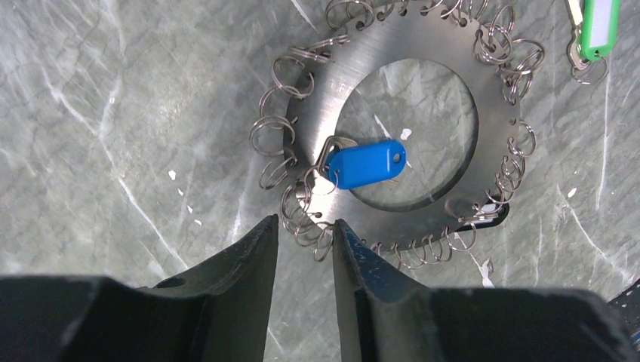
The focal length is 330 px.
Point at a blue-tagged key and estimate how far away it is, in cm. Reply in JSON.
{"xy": [362, 164], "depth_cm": 17.6}
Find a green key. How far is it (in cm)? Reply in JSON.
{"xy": [600, 26], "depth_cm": 18.6}
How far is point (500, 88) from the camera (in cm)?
18.8
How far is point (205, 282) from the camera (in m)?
0.073
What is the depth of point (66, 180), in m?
0.155
